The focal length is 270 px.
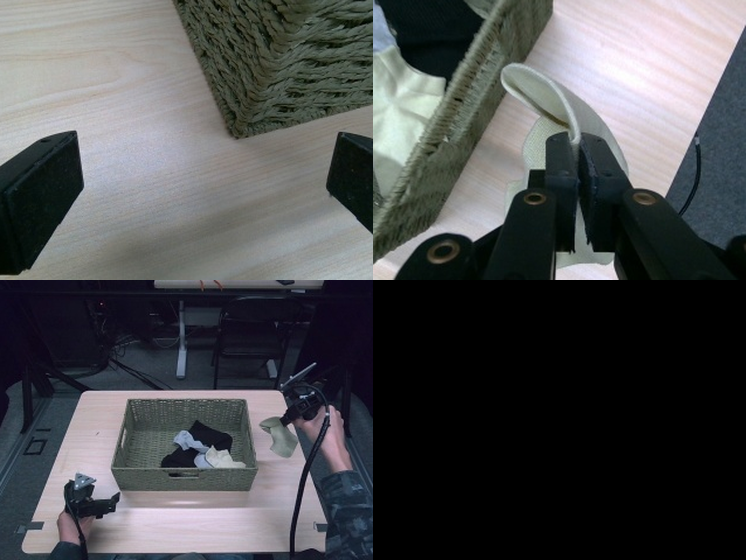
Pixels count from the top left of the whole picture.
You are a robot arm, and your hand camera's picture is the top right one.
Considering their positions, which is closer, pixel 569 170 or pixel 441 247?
pixel 441 247

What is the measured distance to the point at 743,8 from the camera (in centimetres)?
29.8

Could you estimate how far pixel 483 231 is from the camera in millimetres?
270

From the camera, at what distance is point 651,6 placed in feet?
0.958

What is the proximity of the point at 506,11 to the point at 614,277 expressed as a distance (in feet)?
0.844

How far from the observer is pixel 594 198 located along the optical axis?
80 millimetres

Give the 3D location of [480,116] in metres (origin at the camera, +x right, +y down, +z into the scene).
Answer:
(-0.067, -0.020, 0.230)

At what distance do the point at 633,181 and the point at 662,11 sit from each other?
0.593 ft

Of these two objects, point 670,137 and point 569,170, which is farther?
point 670,137

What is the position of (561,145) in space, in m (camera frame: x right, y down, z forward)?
(0.001, 0.002, 0.105)

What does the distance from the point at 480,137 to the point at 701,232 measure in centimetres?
94.5

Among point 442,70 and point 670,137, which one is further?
point 670,137

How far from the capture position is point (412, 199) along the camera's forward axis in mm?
182

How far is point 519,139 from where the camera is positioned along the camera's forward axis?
0.276 m

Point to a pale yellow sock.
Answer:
(547, 95)

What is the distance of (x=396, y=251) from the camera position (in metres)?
0.267

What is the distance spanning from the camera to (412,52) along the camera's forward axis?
0.262 meters

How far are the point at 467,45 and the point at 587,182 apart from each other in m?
0.232
